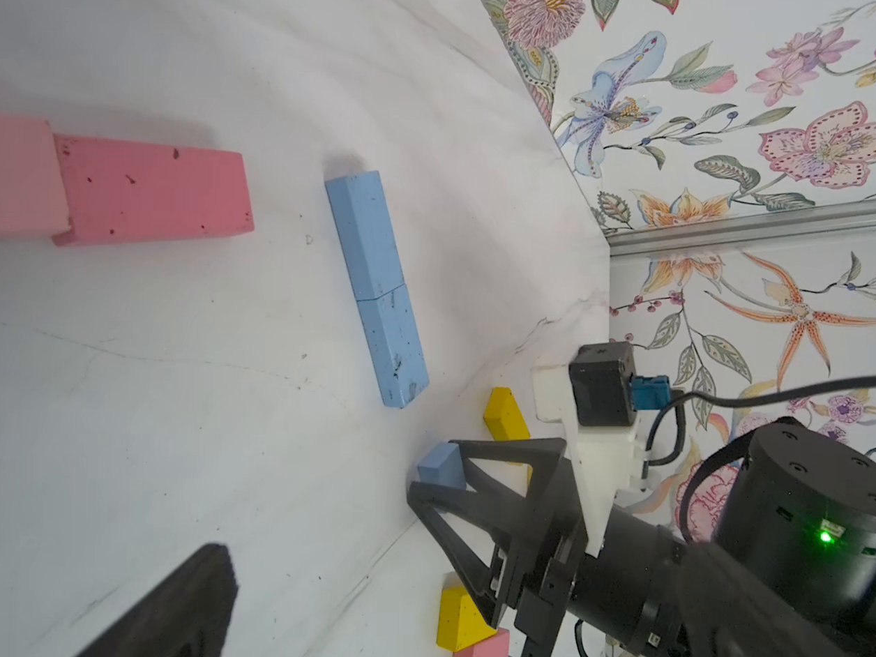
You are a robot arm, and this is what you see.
Q1. In gripper-forward terms, how far away is the yellow block at (463, 628) from the tips?
[a] 11.7 cm
[b] 81.9 cm
[c] 22.4 cm
[d] 42.8 cm
A1. [a]

Q2. Please report the distance between the fingertips and the small blue block at (440, 466).
[a] 12.0 cm
[b] 18.7 cm
[c] 7.6 cm
[d] 4.9 cm
A2. [b]

Q3. sideways + vertical offset from gripper axis to the yellow block at (463, 628)
[a] 0.2 cm right, 21.8 cm up
[b] 0.2 cm right, 21.8 cm down
A3. [b]

